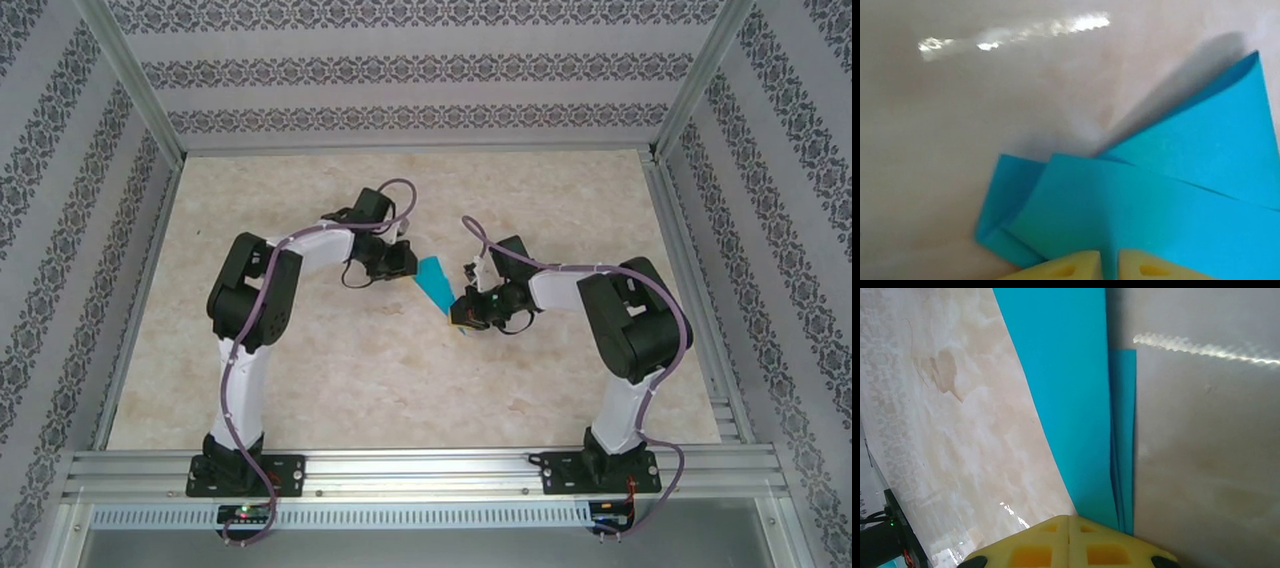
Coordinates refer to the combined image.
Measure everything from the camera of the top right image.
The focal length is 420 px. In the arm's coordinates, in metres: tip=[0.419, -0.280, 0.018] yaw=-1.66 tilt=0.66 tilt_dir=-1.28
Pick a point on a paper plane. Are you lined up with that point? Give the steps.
Paper plane: pixel (1195, 208)
Spot straight below the gripper: (1106, 268)
Gap right in the picture ≈ 0.024 m
Gap up in the picture ≈ 0.009 m
Picture right, in the arm's axes = (cos(yaw), sin(yaw)) = (cos(-1.66), sin(-1.66)) = (-0.089, -0.996)
Picture up, in the arm's axes = (-sin(yaw), cos(yaw)) = (0.996, -0.089)
Move = gap right × picture right + gap up × picture up = 0.024 × (-0.089, -0.996) + 0.009 × (0.996, -0.089) = (0.007, -0.025) m
New position = tip + move = (0.419, -0.280) + (0.007, -0.025) = (0.426, -0.305) m
Distance to move = √(0.007² + (-0.025)²) = 0.026 m
Lined up (within 0.02 m)? 0.026 ≥ 0.02, so no
